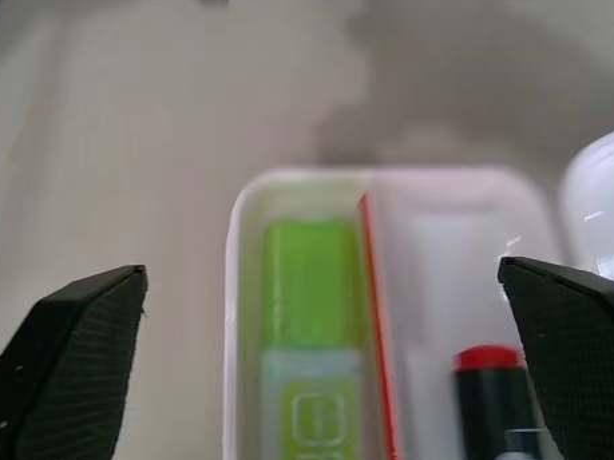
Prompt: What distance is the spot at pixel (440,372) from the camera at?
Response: approx. 0.149 meters

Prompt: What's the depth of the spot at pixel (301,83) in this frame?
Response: approx. 0.186 meters

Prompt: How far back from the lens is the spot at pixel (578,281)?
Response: approx. 0.082 meters

